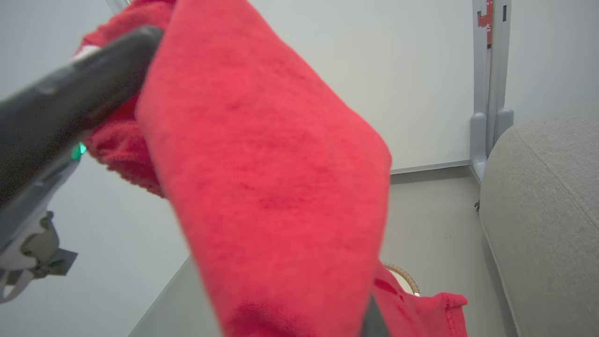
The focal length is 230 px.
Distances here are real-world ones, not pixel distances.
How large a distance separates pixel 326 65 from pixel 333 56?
3.4cm

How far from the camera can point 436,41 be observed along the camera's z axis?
58.3cm

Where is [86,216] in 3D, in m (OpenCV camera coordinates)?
(-0.535, 0.123, 0.560)

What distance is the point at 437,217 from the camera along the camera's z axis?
2.183ft

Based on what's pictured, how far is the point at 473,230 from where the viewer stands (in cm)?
59.4

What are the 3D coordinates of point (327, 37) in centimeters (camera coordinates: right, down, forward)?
(8.2, -37.5, 65.0)

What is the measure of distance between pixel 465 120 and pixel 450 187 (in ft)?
0.725

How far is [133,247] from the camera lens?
64.4cm

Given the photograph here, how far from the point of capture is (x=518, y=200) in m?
0.318

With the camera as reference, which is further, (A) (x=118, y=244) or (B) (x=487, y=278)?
(A) (x=118, y=244)

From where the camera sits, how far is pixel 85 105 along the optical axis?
61mm

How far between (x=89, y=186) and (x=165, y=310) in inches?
17.92

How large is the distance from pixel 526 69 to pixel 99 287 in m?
1.230

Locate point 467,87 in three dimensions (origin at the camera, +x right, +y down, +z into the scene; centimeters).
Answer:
(46.4, -22.2, 61.7)

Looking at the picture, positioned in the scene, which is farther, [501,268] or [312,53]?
[312,53]

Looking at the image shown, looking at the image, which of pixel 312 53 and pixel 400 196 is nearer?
pixel 312 53

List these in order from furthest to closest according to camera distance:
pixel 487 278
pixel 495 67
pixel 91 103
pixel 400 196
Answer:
pixel 400 196, pixel 495 67, pixel 487 278, pixel 91 103

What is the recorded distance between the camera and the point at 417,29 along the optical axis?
583 millimetres

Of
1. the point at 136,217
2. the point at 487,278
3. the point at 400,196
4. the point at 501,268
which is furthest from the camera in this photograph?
the point at 400,196

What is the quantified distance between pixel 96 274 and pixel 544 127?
988mm

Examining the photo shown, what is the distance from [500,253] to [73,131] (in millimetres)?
532

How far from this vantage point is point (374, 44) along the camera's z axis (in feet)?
2.058

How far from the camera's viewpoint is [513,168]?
13.60 inches
